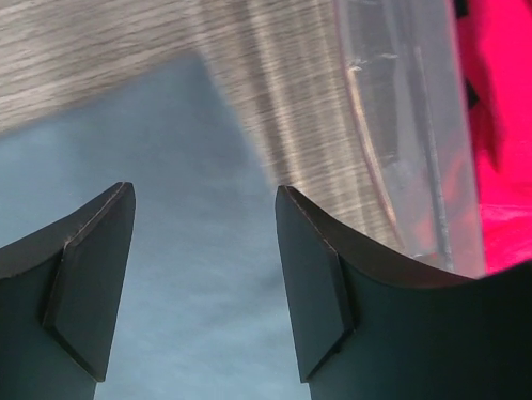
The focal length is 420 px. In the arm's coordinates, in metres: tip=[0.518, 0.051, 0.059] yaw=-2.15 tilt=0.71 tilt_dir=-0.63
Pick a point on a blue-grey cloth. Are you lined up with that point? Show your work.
Blue-grey cloth: at (204, 329)
Spot straight below the gripper: (199, 169)
Gap right in the picture ~ 0.003 m
Gap up in the picture ~ -0.082 m
Picture right, in the arm's axes = (cos(yaw), sin(yaw)) = (cos(-2.15), sin(-2.15)) = (-0.547, -0.837)
Picture up, in the arm's axes = (-sin(yaw), cos(yaw)) = (0.837, -0.547)
Move = gap right * picture right + gap up * picture up = 0.003 * (-0.547, -0.837) + (-0.082) * (0.837, -0.547) = (-0.070, 0.042) m
Target = tip + move = (0.518, 0.051) + (-0.070, 0.042) = (0.448, 0.093) m
Distance to move = sqrt((-0.070)**2 + 0.042**2) = 0.082 m
Lined up (within 0.02 m)? 0.082 >= 0.02, so no
